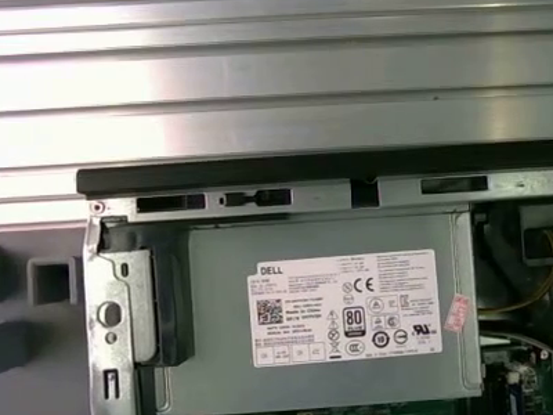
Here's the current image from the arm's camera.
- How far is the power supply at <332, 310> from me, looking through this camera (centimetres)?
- Around 22.0cm.
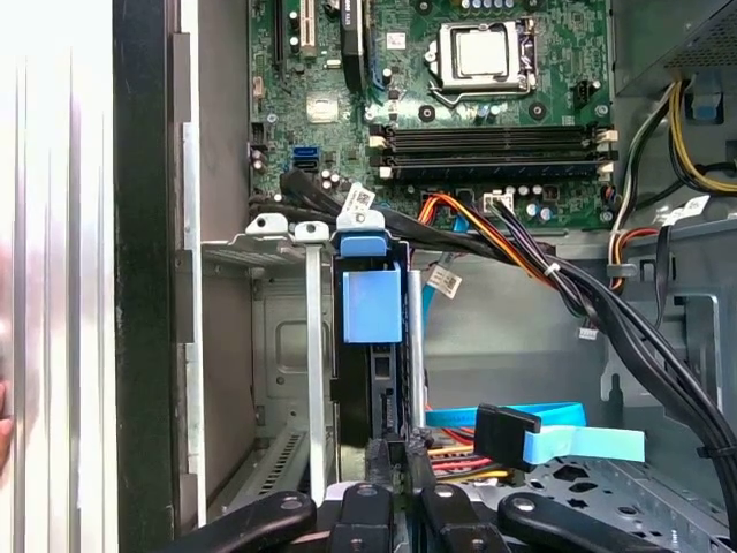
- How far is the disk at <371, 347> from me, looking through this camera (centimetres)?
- Around 17.0cm.
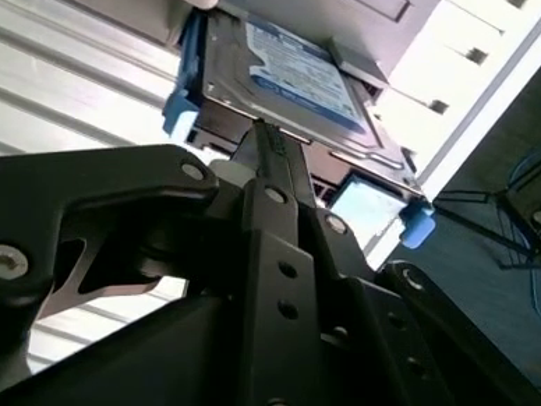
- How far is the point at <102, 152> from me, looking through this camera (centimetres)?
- Around 10.4cm.
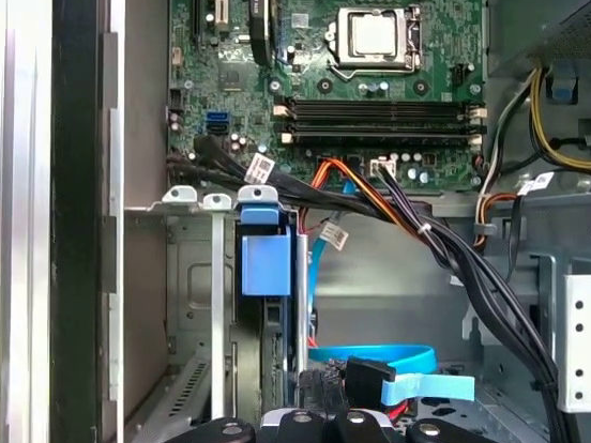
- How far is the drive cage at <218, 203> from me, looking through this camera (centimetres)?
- Around 18.5cm.
